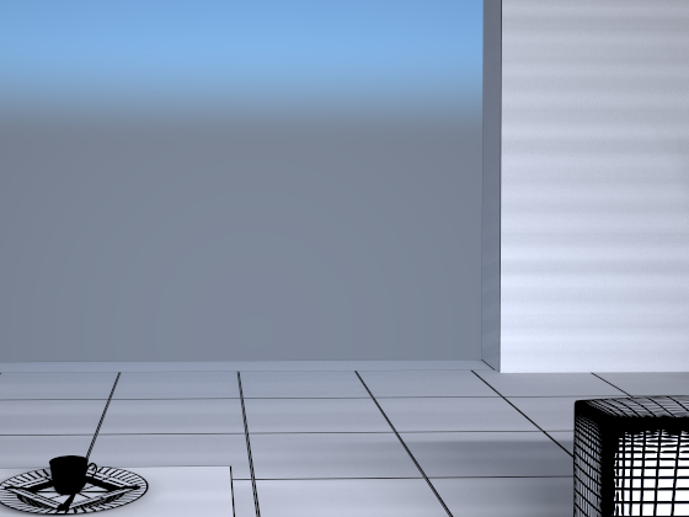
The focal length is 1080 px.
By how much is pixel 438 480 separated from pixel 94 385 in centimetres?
203

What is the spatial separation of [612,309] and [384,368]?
121 cm

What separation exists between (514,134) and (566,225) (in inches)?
21.2

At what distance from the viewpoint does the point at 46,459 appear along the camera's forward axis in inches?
157

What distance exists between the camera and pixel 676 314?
19.0 feet

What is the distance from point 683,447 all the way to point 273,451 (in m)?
1.96

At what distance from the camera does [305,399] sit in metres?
5.04

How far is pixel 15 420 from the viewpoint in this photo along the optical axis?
4543 millimetres

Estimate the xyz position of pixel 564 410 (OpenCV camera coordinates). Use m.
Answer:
(0.96, 0.66, 4.94)

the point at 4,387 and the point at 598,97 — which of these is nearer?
the point at 4,387

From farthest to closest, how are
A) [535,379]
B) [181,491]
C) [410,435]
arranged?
[535,379], [410,435], [181,491]

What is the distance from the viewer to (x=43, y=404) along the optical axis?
190 inches

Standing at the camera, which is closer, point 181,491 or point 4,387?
point 181,491

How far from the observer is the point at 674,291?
5787 mm

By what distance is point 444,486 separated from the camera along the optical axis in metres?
3.82

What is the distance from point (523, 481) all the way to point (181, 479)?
5.60ft

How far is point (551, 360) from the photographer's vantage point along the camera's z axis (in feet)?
18.8

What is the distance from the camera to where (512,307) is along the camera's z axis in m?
5.69

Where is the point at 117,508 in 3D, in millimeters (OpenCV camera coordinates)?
(-480, 526, 2317)

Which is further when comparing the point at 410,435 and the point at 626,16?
the point at 626,16

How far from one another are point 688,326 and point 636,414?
11.2 feet

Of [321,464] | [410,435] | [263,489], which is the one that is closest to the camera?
[263,489]

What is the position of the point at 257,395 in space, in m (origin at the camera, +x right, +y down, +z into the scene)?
(-0.41, 0.63, 5.09)
